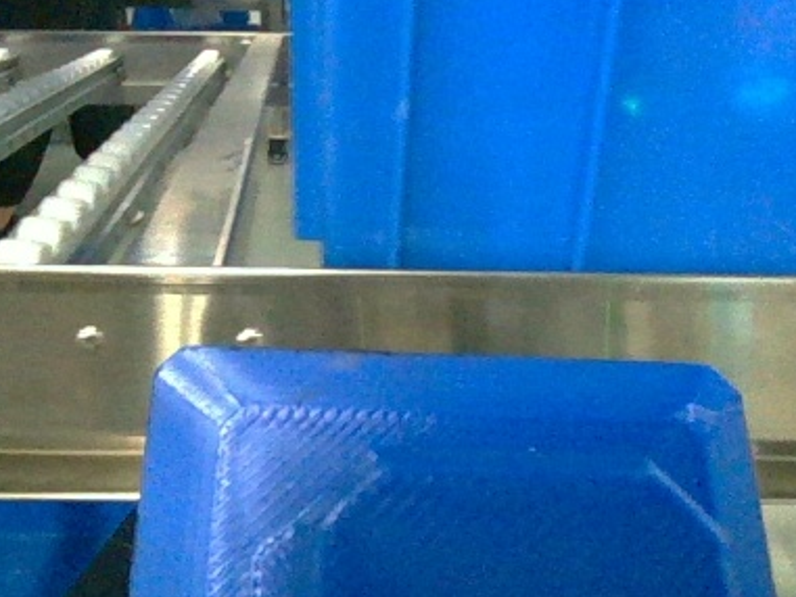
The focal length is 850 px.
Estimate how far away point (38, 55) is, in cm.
114.6
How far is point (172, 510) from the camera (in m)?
0.065
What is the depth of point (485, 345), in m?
0.301
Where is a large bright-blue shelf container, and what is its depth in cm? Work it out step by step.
Location: (423, 568)
Endpoints: (134, 568), (769, 568)
Span in pixels = 769 - 134 = 635 px
Real span: about 4.8 cm
Distance = focal length * real span / span in pixels = 850 * 4.8 / 635 = 6.4 cm
